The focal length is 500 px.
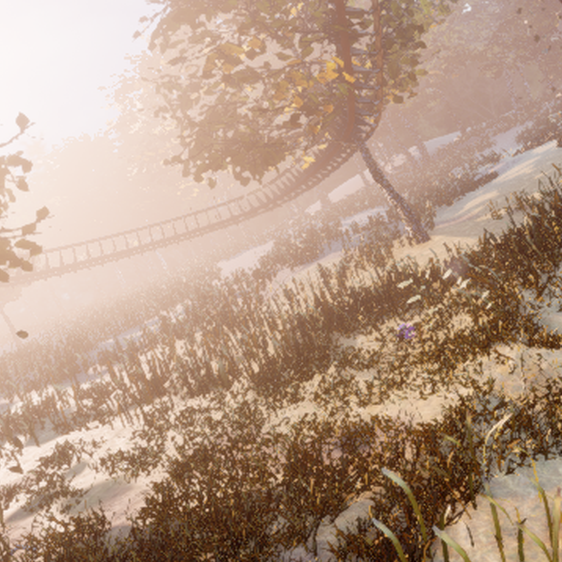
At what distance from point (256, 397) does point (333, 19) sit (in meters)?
14.9

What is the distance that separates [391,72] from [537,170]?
40.7 feet

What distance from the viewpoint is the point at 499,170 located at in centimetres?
3720

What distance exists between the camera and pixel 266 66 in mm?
22484

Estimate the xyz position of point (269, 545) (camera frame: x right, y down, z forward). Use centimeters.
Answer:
(-10, 387, 807)

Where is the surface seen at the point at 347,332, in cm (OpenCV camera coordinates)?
(238, 165, 1730)

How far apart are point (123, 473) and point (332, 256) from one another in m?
20.3

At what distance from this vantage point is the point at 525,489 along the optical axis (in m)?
7.35

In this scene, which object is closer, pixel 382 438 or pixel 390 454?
pixel 390 454

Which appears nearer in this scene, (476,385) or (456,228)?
(476,385)

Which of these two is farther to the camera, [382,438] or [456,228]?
[456,228]

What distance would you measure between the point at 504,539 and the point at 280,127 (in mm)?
20226

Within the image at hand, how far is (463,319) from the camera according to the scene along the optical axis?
14.3 m

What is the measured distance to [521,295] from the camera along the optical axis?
12.1 meters

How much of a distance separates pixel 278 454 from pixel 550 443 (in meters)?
5.49

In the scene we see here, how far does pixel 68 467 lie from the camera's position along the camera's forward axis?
15.7 meters

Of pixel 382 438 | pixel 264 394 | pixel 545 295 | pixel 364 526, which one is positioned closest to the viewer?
pixel 364 526

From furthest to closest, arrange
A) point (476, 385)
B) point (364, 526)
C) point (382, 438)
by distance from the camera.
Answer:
point (382, 438)
point (476, 385)
point (364, 526)

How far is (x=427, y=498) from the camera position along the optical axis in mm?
7325

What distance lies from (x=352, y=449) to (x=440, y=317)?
648 cm

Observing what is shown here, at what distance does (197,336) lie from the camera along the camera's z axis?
22929mm

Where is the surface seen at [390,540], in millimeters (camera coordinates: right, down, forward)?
(1465, 3310, 6807)

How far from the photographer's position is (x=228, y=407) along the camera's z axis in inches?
574
